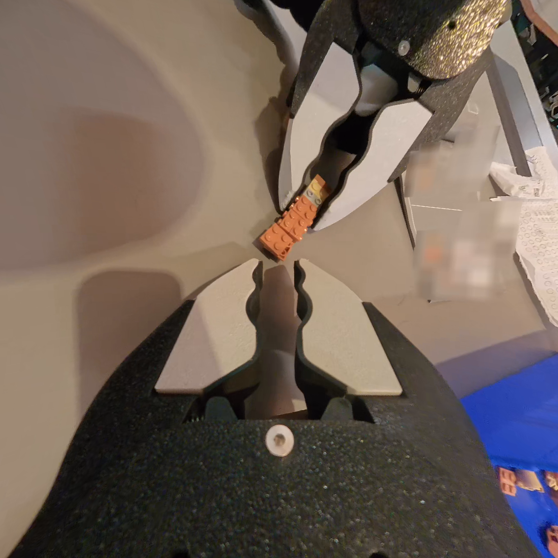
**Question:** For this image, determine the depth of the surface at column 21, row 100. Use inches.
**Answer:** The surface at column 21, row 100 is at a depth of 5.1 in.

**Question:** Is the surface at column 291, row 130 in excess of 12 in from the lens?
**Answer:** Nope.

**Question:** Estimate the distance from the camera to the surface at column 381, row 82. Use inches.
**Answer:** The distance between the camera and the surface at column 381, row 82 comes out to 5.7 in.

**Question:** Say the depth of the surface at column 472, row 343. Use inches.
**Answer:** From the lens, the surface at column 472, row 343 is about 8.6 in away.

**Question:** How much distance separates the camera from the surface at column 420, row 113 (inches)?
**Answer:** The surface at column 420, row 113 has a depth from the camera of 5.3 in.

**Question:** How much farther than the surface at column 309, row 353 is the surface at column 218, row 133 from the camera (inches)?
**Answer:** Behind the surface at column 309, row 353, at a greater camera distance, sits the surface at column 218, row 133, by 3.9 in.

**Question:** Using depth, how far is the surface at column 420, row 113 from the surface at column 472, row 343 (inches)?
**Answer:** As the crow flies, the surface at column 420, row 113 to the surface at column 472, row 343 is 8.0 in.

**Question:** how far is the surface at column 218, row 133 from the surface at column 21, row 100 in real life
Use inches.
**Answer:** The surface at column 21, row 100 and the surface at column 218, row 133 sit about 4.2 in from each other.

